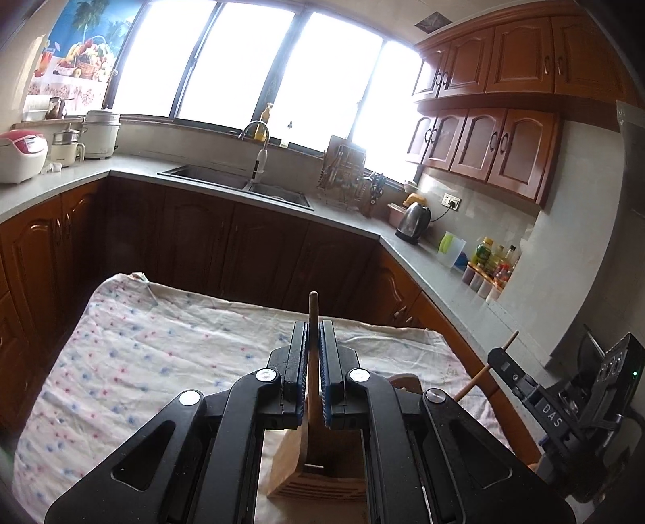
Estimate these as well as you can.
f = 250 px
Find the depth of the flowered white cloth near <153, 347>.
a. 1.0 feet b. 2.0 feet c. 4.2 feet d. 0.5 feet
a

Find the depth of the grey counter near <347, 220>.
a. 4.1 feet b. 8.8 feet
a

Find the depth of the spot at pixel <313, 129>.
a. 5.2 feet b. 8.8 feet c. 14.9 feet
a

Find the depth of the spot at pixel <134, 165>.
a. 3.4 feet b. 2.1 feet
a

